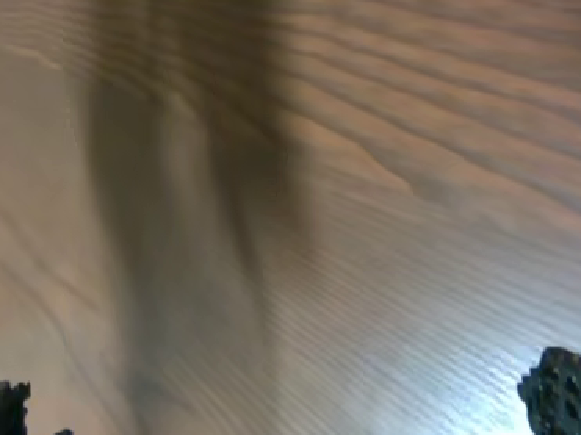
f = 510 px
How far is point (528, 182) from where the picture was taken? Round it.
=> 19 centimeters
How far is point (110, 193) from where the picture was taken? Round it.
=> 40 centimeters
How far is point (511, 155) from where the picture was taken? Round it.
=> 19 centimeters
How far is point (443, 79) from where the picture was taken? Round it.
=> 21 centimeters
How far is point (451, 68) from where the picture was taken? Round it.
=> 21 centimeters
